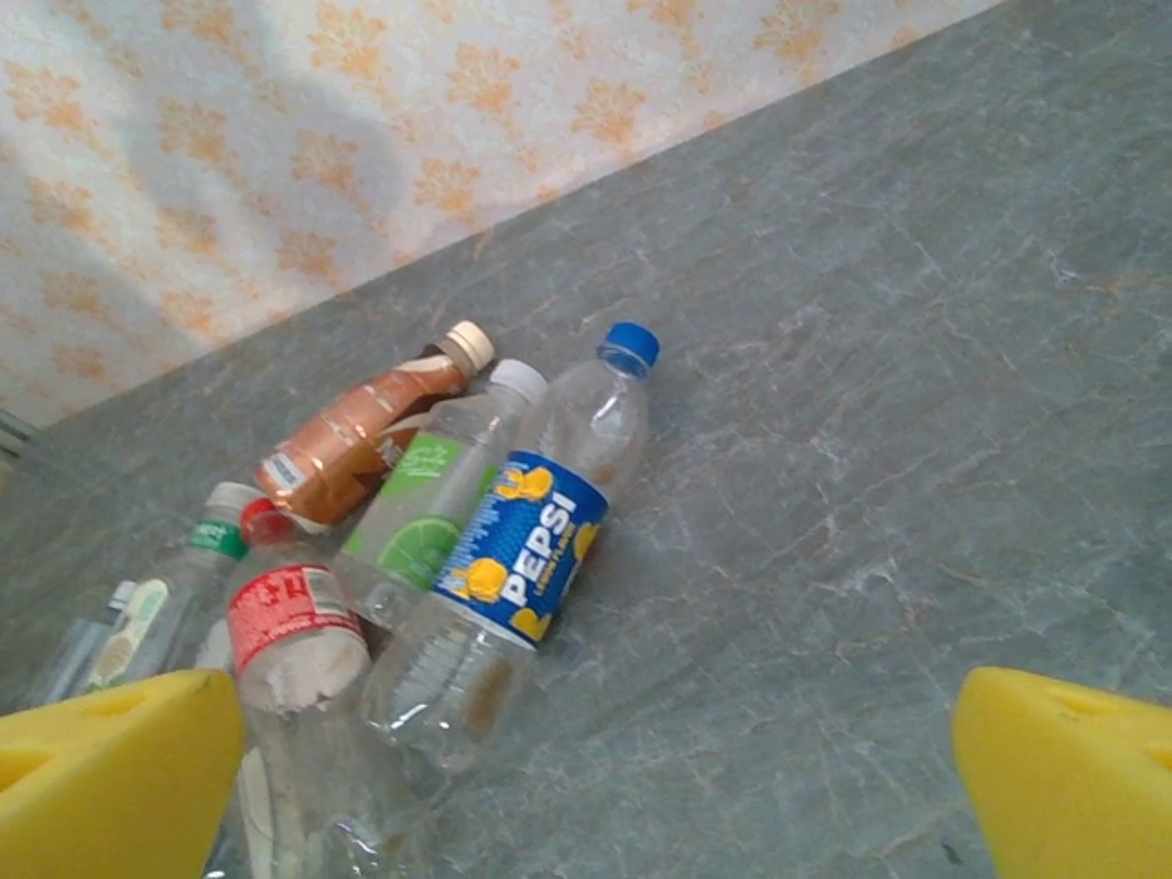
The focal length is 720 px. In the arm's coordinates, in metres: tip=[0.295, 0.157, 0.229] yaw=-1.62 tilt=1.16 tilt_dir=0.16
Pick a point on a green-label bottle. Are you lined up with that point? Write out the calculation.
Green-label bottle: at (431, 504)
Going straight down, the gripper lands at: (865, 875)
Offset right in the picture ~ -0.164 m
Offset up in the picture ~ 0.161 m
Picture right, in the arm's axes = (cos(yaw), sin(yaw)) = (cos(-1.62), sin(-1.62)) = (-0.049, -0.999)
Picture up, in the arm's axes = (-sin(yaw), cos(yaw)) = (0.999, -0.049)
Move = offset right * picture right + offset up * picture up = -0.164 * (-0.049, -0.999) + 0.161 * (0.999, -0.049) = (0.169, 0.156) m
Target = tip + move = (0.295, 0.157) + (0.169, 0.156) = (0.464, 0.313) m
Distance to move = sqrt(0.169**2 + 0.156**2) = 0.230 m
Lined up (within 0.02 m)? 0.230 >= 0.02, so no
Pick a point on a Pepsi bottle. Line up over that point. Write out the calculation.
Pepsi bottle: at (522, 552)
Going straight down, the gripper lands at: (865, 875)
Offset right in the picture ~ -0.111 m
Offset up in the picture ~ 0.125 m
Picture right, in the arm's axes = (cos(yaw), sin(yaw)) = (cos(-1.62), sin(-1.62)) = (-0.049, -0.999)
Picture up, in the arm's axes = (-sin(yaw), cos(yaw)) = (0.999, -0.049)
Move = offset right * picture right + offset up * picture up = -0.111 * (-0.049, -0.999) + 0.125 * (0.999, -0.049) = (0.130, 0.105) m
Target = tip + move = (0.295, 0.157) + (0.130, 0.105) = (0.425, 0.262) m
Distance to move = sqrt(0.130**2 + 0.105**2) = 0.167 m
Lined up to begin with (within 0.02 m)? 0.167 >= 0.02, so no
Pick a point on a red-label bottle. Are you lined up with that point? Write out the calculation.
Red-label bottle: at (295, 625)
Going straight down, the gripper lands at: (865, 875)
Offset right in the picture ~ -0.235 m
Offset up in the picture ~ 0.110 m
Picture right, in the arm's axes = (cos(yaw), sin(yaw)) = (cos(-1.62), sin(-1.62)) = (-0.049, -0.999)
Picture up, in the arm's axes = (-sin(yaw), cos(yaw)) = (0.999, -0.049)
Move = offset right * picture right + offset up * picture up = -0.235 * (-0.049, -0.999) + 0.110 * (0.999, -0.049) = (0.121, 0.229) m
Target = tip + move = (0.295, 0.157) + (0.121, 0.229) = (0.416, 0.386) m
Distance to move = sqrt(0.121**2 + 0.229**2) = 0.259 m
Lined up (within 0.02 m)? 0.259 >= 0.02, so no
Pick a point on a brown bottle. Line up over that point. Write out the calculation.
Brown bottle: at (358, 431)
Going straight down, the gripper lands at: (865, 875)
Offset right in the picture ~ -0.231 m
Offset up in the picture ~ 0.231 m
Picture right, in the arm's axes = (cos(yaw), sin(yaw)) = (cos(-1.62), sin(-1.62)) = (-0.049, -0.999)
Picture up, in the arm's axes = (-sin(yaw), cos(yaw)) = (0.999, -0.049)
Move = offset right * picture right + offset up * picture up = -0.231 * (-0.049, -0.999) + 0.231 * (0.999, -0.049) = (0.242, 0.219) m
Target = tip + move = (0.295, 0.157) + (0.242, 0.219) = (0.537, 0.376) m
Distance to move = sqrt(0.242**2 + 0.219**2) = 0.326 m
Lined up to begin with (within 0.02 m)? 0.326 >= 0.02, so no
